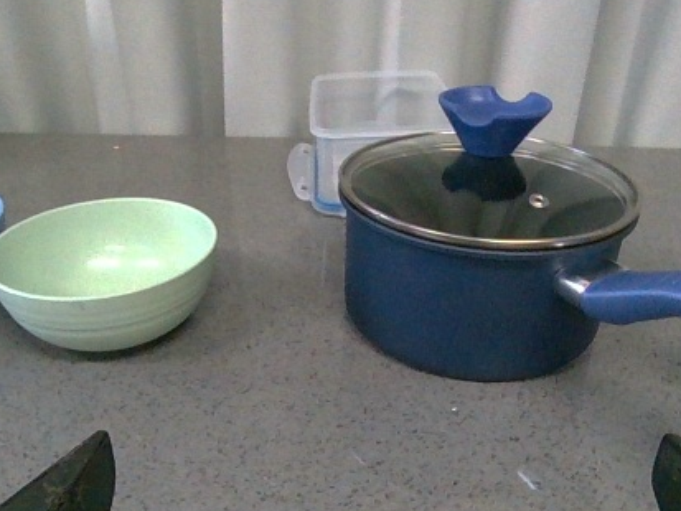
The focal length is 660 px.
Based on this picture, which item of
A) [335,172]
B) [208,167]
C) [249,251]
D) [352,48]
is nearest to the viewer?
[249,251]

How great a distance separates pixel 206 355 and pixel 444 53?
18.65 inches

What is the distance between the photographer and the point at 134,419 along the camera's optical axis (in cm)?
33.0

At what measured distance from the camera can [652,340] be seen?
406 mm

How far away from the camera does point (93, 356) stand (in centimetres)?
37.7

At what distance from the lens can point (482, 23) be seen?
0.721 meters

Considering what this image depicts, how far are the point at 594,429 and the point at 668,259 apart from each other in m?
0.228

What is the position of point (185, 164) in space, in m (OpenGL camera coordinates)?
(-0.160, 0.094, -0.678)

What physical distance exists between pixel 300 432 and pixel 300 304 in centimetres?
12.5

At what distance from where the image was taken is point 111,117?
2.519 feet

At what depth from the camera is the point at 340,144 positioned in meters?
0.534

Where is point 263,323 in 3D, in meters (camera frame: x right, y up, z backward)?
(-0.049, -0.043, -0.412)

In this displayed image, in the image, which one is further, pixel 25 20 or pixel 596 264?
pixel 25 20

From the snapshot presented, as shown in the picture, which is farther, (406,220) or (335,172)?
(335,172)

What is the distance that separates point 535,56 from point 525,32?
1.07 inches

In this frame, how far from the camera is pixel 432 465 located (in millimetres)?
306

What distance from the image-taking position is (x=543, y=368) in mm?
364

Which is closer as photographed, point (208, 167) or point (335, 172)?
point (335, 172)

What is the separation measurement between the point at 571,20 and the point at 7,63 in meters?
0.607

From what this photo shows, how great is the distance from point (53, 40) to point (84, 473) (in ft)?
2.525

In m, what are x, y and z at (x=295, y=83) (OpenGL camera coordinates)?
(-0.050, 0.191, -0.744)

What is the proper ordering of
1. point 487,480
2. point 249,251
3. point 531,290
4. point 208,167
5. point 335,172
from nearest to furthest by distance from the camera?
1. point 487,480
2. point 531,290
3. point 249,251
4. point 335,172
5. point 208,167

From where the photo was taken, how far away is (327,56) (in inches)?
28.94
